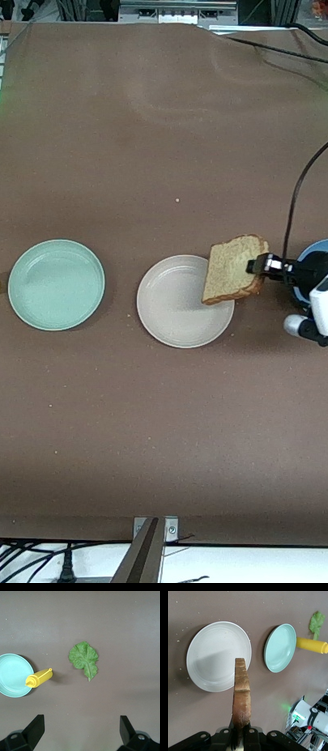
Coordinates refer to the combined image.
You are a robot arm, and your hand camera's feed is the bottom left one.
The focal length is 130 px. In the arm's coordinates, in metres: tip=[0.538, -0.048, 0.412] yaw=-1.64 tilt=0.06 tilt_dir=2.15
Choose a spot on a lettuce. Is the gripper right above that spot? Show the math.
Lettuce: pixel (83, 658)
Where the gripper would land: (92, 671)
Error right in the picture ≈ -0.038 m
Error up in the picture ≈ 0.054 m
Picture right, in the arm's axes = (cos(yaw), sin(yaw)) = (cos(-1.64), sin(-1.64)) = (-0.069, -0.998)
Picture up, in the arm's axes = (-sin(yaw), cos(yaw)) = (0.998, -0.069)
Move = error right × picture right + error up × picture up = -0.038 × (-0.069, -0.998) + 0.054 × (0.998, -0.069) = (0.057, 0.034) m
Target = tip + move = (0.538, -0.048) + (0.057, 0.034) = (0.595, -0.014) m
Distance to move = √(0.057² + 0.034²) = 0.066 m
Lined up (within 0.02 m)? 0.066 ≥ 0.02, so no
